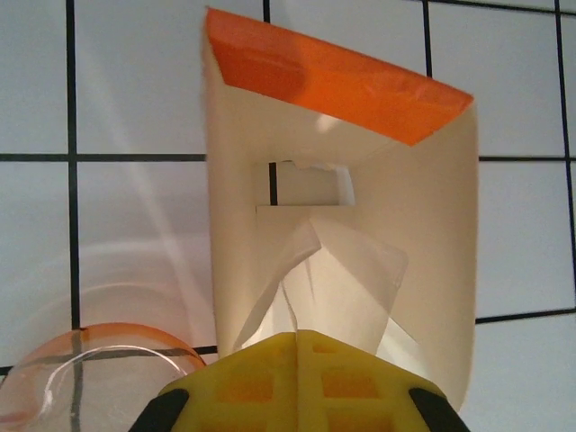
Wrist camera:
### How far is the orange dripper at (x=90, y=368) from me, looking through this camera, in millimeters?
about 171 mm

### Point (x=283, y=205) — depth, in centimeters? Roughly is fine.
about 19 cm

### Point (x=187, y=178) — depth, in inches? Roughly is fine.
about 7 in

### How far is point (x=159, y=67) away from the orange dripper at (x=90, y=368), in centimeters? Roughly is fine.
about 16 cm

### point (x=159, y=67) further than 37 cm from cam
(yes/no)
no

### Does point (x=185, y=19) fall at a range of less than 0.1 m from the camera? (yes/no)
no

